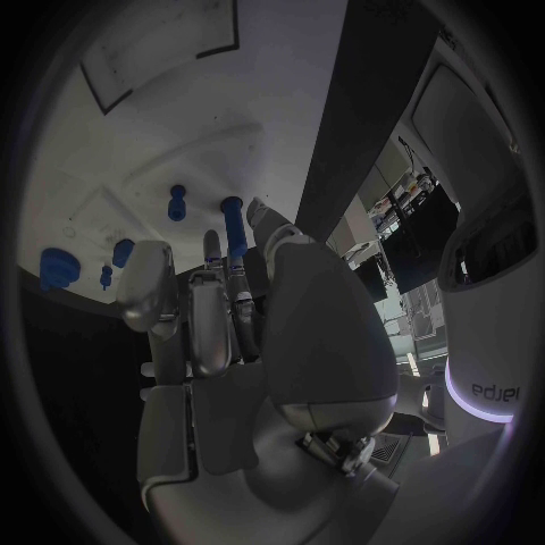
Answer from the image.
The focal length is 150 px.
Tell me how far into the scene the surface at x=195, y=159 sits, measured from the camera. Report lengths in cm. Leave out the unit.
=> 8.8
For my depth test, please say which of the surface at x=156, y=136 and the surface at x=344, y=206 is the farther object.
=> surface at x=344, y=206
How far away from the viewer does the surface at x=288, y=142 sit in cm? Leave out the unit.
=> 10.8
In three-dimensional space, how far apart are the surface at x=137, y=189 and the surface at x=288, y=142 in cm? Leave out the unit.
=> 12.3
am i right that the surface at x=137, y=189 is further from camera than the surface at x=327, y=225
=> no
What's the distance from my viewpoint to the surface at x=142, y=184 in cm? Leave out the unit.
=> 8.2
